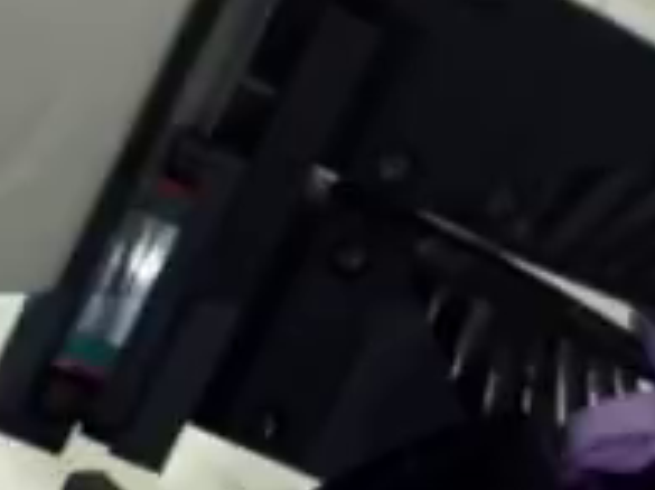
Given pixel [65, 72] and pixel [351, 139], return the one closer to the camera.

Pixel [65, 72].

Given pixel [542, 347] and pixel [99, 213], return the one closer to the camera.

Pixel [99, 213].

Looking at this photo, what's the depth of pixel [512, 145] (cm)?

About 18.2 cm.

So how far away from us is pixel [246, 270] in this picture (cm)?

About 17.3 cm.

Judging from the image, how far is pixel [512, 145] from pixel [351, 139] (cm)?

About 2.4 cm.

